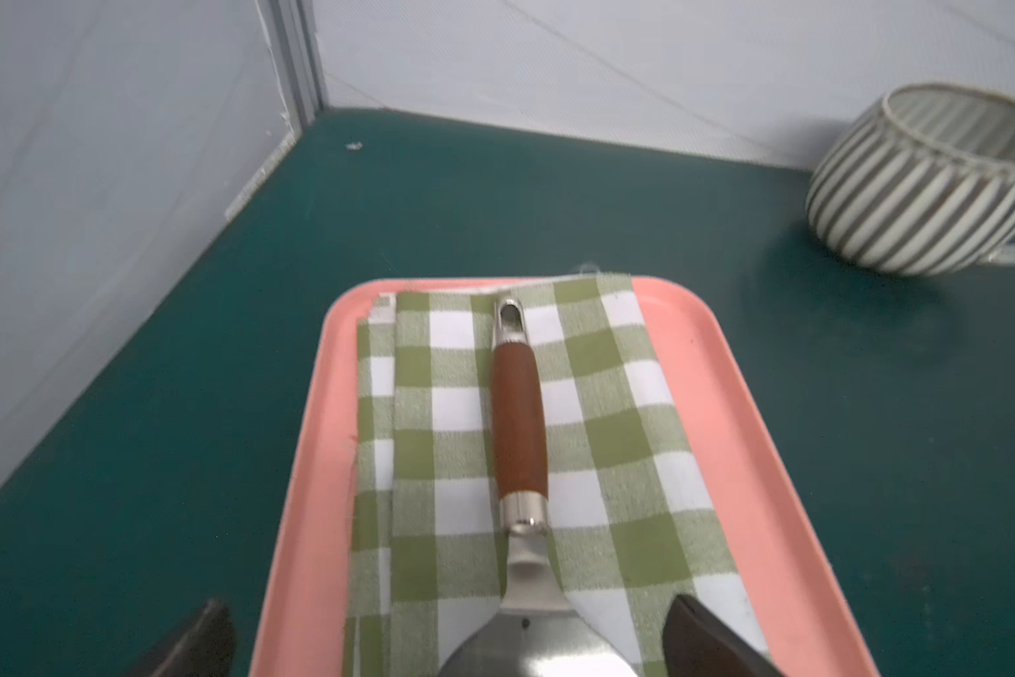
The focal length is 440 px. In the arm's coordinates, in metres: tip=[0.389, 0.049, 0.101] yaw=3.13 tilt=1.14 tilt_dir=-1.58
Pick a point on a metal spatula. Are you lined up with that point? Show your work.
Metal spatula: at (518, 421)
Where the gripper would land if it went straight down: (449, 669)
Offset right in the image ≈ 0.030 m
Offset up in the image ≈ 0.087 m
Image right, in the arm's axes = (cos(yaw), sin(yaw)) = (cos(3.13), sin(3.13)) = (-1.000, 0.012)
Image up, in the arm's axes = (-sin(yaw), cos(yaw)) = (-0.012, -1.000)
Move = offset right × image right + offset up × image up = 0.030 × (-1.000, 0.012) + 0.087 × (-0.012, -1.000) = (-0.031, -0.087) m
New position = tip + move = (0.389, 0.049) + (-0.031, -0.087) = (0.358, -0.038) m
Length of the move = √((-0.031)² + (-0.087)²) = 0.092 m
Lined up (within 0.02 m)? 0.092 ≥ 0.02, so no
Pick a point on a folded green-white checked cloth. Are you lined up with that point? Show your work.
Folded green-white checked cloth: at (606, 421)
Where the gripper would land if it went straight down: (449, 669)
Offset right in the image ≈ 0.075 m
Offset up in the image ≈ 0.095 m
Image right, in the arm's axes = (cos(yaw), sin(yaw)) = (cos(3.13), sin(3.13)) = (-1.000, 0.012)
Image up, in the arm's axes = (-sin(yaw), cos(yaw)) = (-0.012, -1.000)
Move = offset right × image right + offset up × image up = 0.075 × (-1.000, 0.012) + 0.095 × (-0.012, -1.000) = (-0.076, -0.094) m
New position = tip + move = (0.389, 0.049) + (-0.076, -0.094) = (0.313, -0.045) m
Length of the move = √((-0.076)² + (-0.094)²) = 0.121 m
Lined up (within 0.02 m)? 0.121 ≥ 0.02, so no
